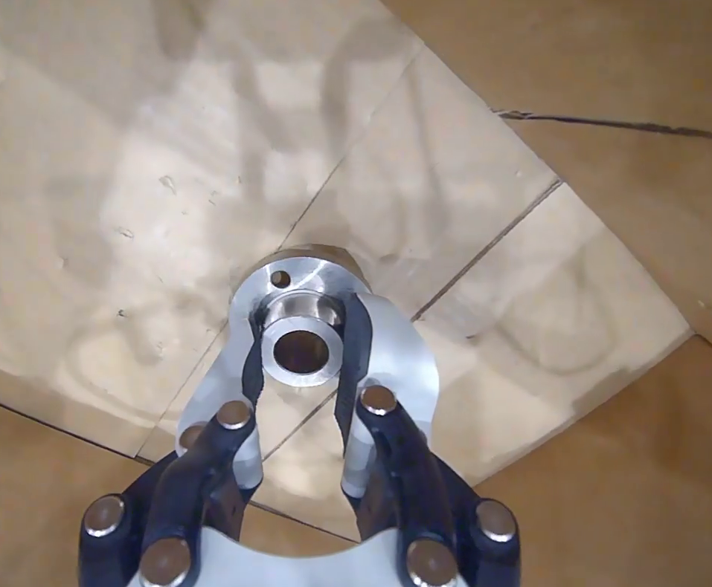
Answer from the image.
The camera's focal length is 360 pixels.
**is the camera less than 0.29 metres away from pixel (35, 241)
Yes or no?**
yes

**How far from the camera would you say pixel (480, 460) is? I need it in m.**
Around 0.207 metres.

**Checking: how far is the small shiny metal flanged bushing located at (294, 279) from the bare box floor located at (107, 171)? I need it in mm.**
About 74 millimetres.

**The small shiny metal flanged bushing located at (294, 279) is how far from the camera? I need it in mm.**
Depth: 123 millimetres.

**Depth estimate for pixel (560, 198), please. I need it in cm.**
It's 13.8 centimetres away.

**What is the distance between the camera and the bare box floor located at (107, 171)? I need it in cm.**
I'd estimate 11.3 centimetres.

